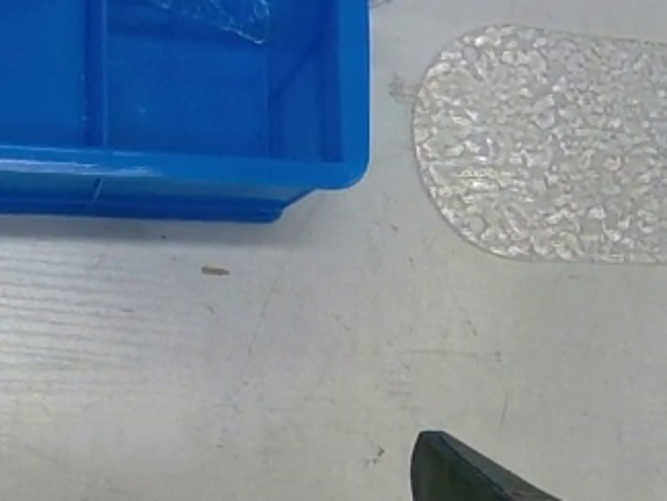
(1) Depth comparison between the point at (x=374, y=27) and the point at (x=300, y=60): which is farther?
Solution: the point at (x=374, y=27)
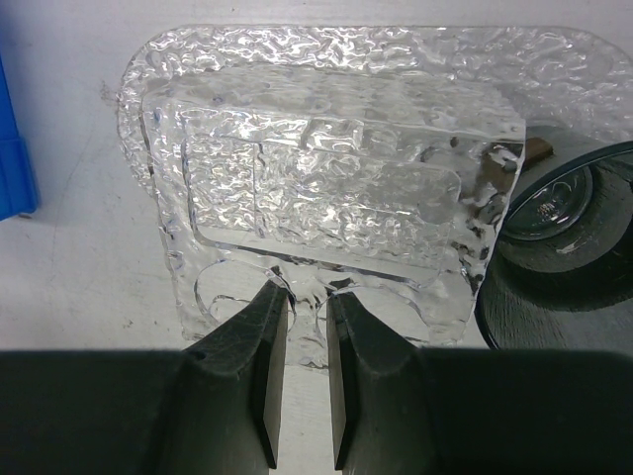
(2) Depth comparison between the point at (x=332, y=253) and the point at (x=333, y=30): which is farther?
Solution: the point at (x=333, y=30)
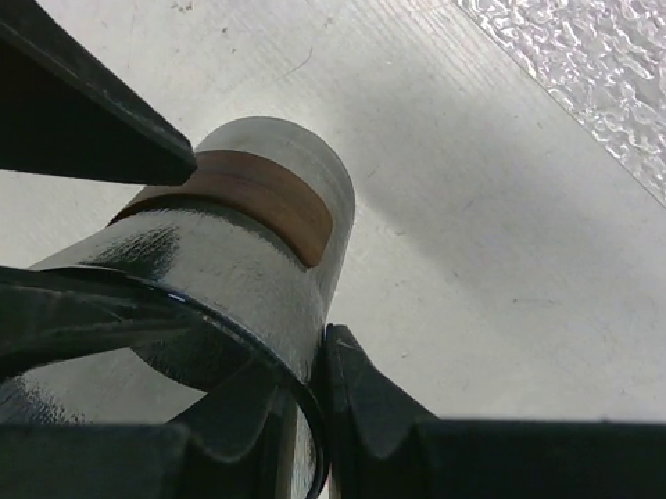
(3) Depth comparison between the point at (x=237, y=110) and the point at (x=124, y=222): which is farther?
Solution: the point at (x=237, y=110)
